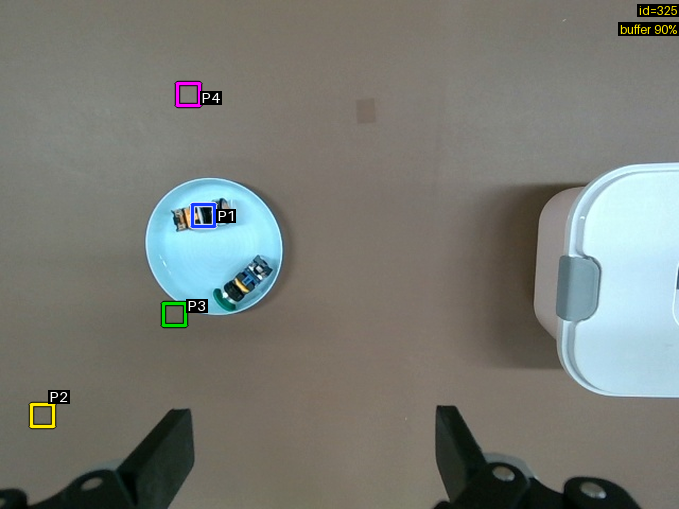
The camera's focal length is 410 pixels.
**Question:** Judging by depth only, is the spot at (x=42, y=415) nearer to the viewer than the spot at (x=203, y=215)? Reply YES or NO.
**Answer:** NO

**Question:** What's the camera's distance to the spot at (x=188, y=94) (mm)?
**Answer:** 532 millimetres

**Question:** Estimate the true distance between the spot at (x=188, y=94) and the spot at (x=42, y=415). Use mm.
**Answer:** 525 millimetres

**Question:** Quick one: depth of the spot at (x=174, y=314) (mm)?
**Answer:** 585 millimetres

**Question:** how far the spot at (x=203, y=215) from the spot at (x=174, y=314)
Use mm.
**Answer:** 159 millimetres

